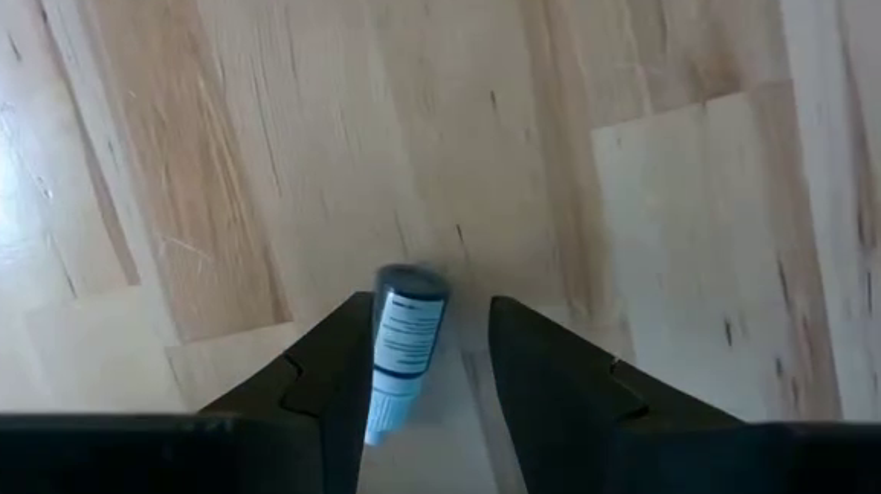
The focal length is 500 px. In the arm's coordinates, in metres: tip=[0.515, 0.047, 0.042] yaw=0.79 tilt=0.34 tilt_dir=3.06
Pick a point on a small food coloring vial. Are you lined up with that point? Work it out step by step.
Small food coloring vial: at (405, 343)
Going straight down, the gripper lands at: (447, 307)
Gap right in the image ≈ -0.010 m
Gap up in the image ≈ -0.008 m
Image right, in the arm's axes = (cos(yaw), sin(yaw)) = (cos(0.79), sin(0.79)) = (0.704, 0.710)
Image up, in the arm's axes = (-sin(yaw), cos(yaw)) = (-0.710, 0.704)
Move = gap right × image right + gap up × image up = -0.010 × (0.704, 0.710) + (-0.008) × (-0.710, 0.704) = (-0.001, -0.013) m
Goal = tip + move = (0.515, 0.047) + (-0.001, -0.013) = (0.514, 0.034) m
Length of the move = √((-0.001)² + (-0.013)²) = 0.013 m
Lined up (within 0.02 m)? 0.013 < 0.02, so yes
